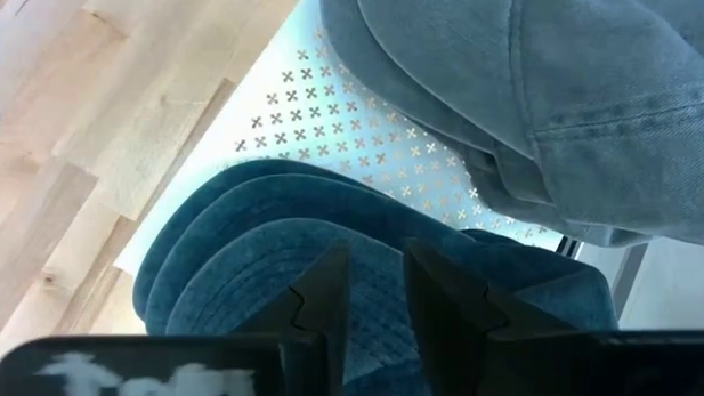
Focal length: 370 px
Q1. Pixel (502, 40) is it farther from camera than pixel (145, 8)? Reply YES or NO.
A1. NO.

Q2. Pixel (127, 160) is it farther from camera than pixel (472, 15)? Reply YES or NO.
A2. YES.

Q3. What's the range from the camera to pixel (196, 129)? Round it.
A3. 34 cm.

